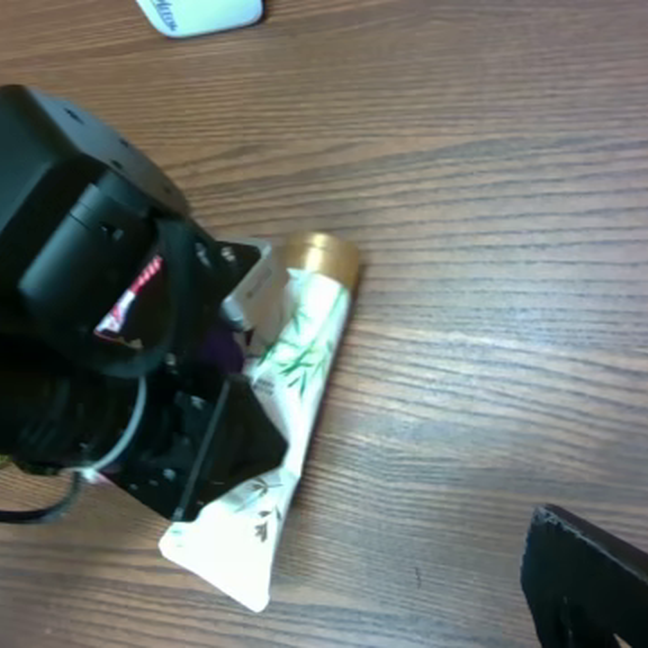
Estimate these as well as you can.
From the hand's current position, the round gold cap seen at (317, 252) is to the right.
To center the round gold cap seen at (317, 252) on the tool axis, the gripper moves 46 millimetres to the right and 36 millimetres down.
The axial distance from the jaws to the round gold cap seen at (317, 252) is 261 millimetres.
